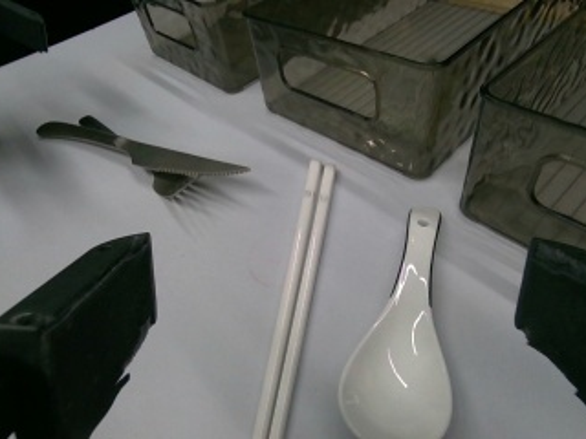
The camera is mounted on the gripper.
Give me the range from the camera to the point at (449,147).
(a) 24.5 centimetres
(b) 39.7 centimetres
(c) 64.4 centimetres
(a) 24.5 centimetres

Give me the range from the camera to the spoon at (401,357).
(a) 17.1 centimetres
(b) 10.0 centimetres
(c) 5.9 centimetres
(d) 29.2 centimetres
(a) 17.1 centimetres

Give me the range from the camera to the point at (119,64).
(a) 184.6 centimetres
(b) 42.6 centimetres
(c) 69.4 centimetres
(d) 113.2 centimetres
(b) 42.6 centimetres

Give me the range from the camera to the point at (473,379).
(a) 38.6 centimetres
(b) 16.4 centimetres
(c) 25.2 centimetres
(b) 16.4 centimetres

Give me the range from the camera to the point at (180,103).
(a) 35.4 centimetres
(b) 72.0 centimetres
(a) 35.4 centimetres

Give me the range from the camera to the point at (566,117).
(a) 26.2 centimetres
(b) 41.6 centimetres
(a) 26.2 centimetres

